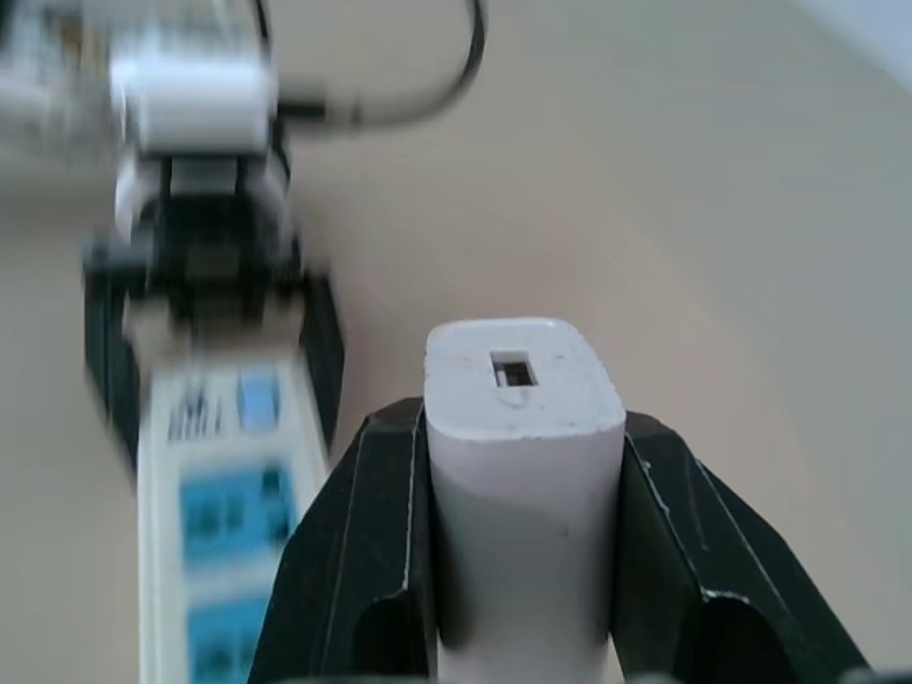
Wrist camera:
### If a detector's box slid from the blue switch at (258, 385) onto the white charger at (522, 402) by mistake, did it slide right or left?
right

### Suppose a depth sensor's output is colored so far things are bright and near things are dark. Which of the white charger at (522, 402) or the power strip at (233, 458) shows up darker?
the white charger

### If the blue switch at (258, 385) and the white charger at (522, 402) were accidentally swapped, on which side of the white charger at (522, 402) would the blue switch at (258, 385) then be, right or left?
right

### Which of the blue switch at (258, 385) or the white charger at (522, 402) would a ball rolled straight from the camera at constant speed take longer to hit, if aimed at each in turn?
the blue switch

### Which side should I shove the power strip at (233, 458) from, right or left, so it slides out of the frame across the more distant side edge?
left

